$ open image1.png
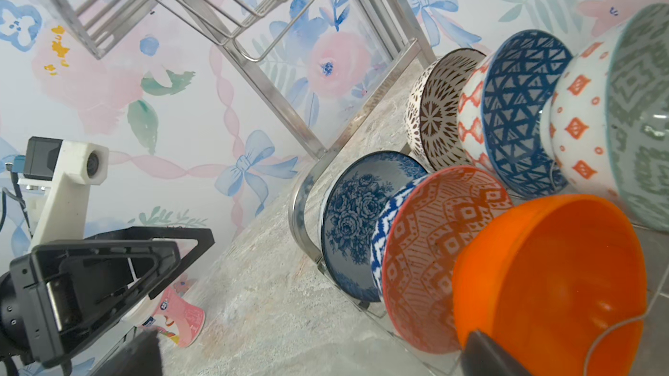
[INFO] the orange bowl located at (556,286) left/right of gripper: right
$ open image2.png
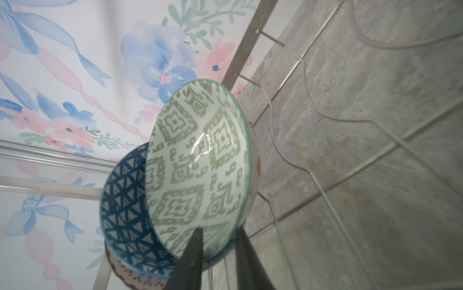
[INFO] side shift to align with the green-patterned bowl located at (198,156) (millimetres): 18 to the left
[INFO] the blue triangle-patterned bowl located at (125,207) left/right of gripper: left
